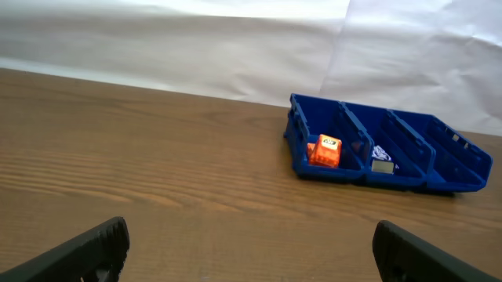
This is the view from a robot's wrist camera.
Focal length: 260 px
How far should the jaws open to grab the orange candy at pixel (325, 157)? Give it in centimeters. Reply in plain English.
To fit around the orange candy at pixel (325, 157), the fingers should spread 4.0 cm.
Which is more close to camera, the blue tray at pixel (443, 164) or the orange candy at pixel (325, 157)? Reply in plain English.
Between the blue tray at pixel (443, 164) and the orange candy at pixel (325, 157), the lens is nearest to the orange candy.
